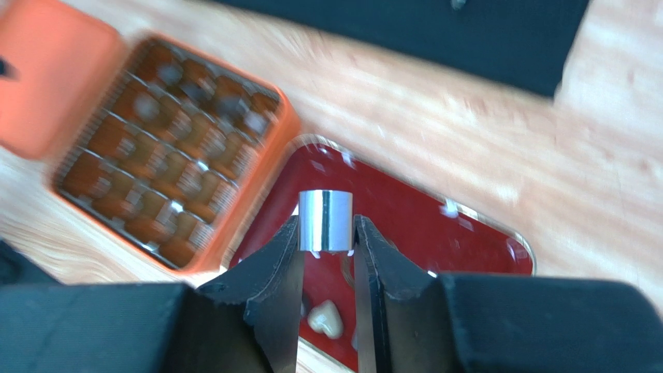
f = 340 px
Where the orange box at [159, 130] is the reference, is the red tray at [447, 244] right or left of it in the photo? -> right
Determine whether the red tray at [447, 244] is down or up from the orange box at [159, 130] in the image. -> down
